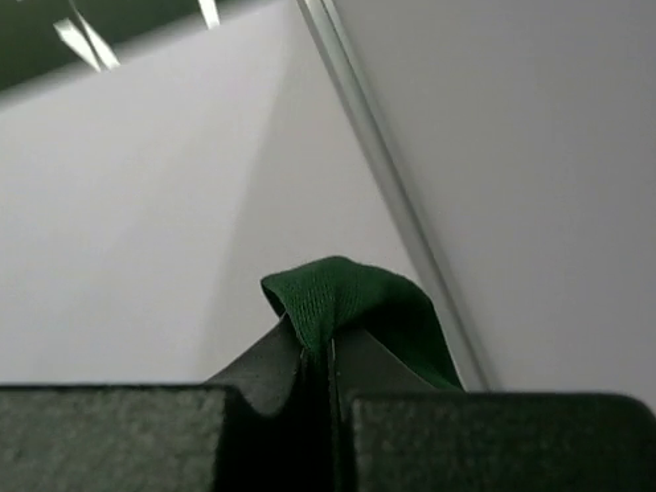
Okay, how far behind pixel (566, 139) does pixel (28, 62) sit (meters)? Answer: 1.621
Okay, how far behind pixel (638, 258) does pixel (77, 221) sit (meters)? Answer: 0.264
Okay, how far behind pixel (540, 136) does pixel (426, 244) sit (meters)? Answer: 0.264
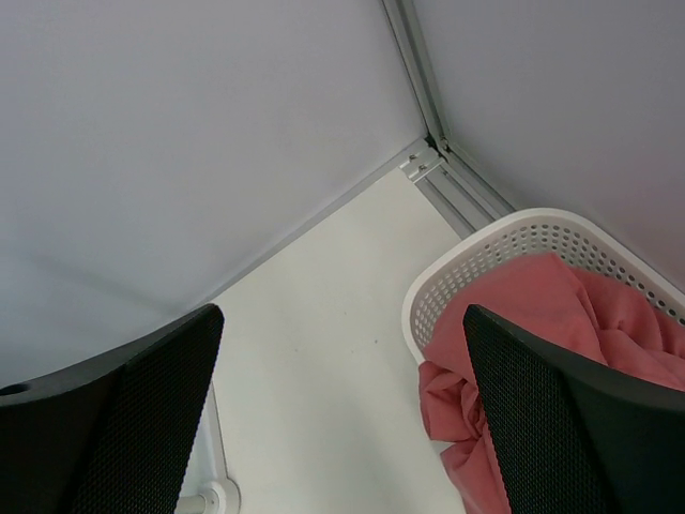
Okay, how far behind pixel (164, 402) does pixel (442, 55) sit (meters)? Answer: 0.423
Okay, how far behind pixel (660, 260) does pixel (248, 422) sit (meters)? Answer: 0.207
